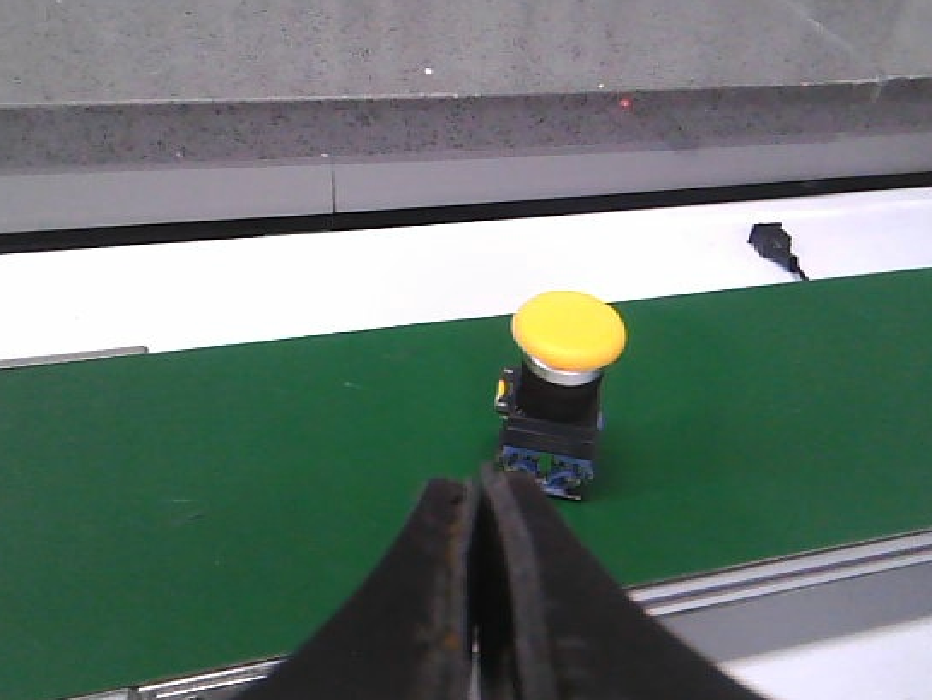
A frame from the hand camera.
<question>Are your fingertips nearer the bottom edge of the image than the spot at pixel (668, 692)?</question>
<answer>No.</answer>
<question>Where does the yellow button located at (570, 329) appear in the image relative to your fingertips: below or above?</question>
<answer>The yellow button located at (570, 329) appears above the fingertips in the image.</answer>
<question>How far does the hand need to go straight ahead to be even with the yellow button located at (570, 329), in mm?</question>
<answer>173 millimeters or so.</answer>
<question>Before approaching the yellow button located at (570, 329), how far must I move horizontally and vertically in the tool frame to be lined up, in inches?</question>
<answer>Move 1.4 inches right and 1.0 inches down.</answer>
